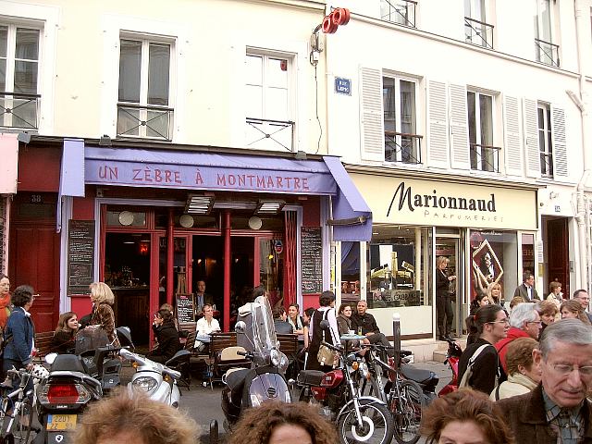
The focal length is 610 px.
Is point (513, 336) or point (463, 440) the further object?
point (513, 336)

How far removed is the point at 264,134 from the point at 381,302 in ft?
13.6

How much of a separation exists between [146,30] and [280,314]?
5.45m

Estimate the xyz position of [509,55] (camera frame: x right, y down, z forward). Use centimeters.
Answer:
(505, -396, 1450)

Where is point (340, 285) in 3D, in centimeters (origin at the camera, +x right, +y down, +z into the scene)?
(87, 123, 1186)

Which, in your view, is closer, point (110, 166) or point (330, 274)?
point (110, 166)

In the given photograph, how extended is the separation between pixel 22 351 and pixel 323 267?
6168 millimetres

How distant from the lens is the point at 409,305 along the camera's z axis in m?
12.8

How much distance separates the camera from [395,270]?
12742mm

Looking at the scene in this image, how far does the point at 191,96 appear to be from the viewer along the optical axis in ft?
35.7

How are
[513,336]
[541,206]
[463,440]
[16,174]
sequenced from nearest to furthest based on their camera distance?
[463,440]
[513,336]
[16,174]
[541,206]

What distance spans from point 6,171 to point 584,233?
1320 centimetres

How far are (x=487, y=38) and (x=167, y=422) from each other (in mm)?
14676

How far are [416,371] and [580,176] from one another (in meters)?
10.9

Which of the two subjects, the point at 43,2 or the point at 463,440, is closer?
the point at 463,440

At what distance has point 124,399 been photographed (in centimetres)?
177

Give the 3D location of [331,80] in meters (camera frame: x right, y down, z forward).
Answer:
(0.70, -2.78, 11.98)

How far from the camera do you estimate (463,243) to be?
533 inches

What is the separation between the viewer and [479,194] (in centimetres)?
1360

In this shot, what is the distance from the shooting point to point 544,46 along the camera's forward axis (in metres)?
15.7

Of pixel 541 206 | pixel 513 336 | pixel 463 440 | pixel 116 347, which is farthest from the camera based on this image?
pixel 541 206

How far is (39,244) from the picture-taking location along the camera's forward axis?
32.7ft

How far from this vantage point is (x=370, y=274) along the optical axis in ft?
40.5
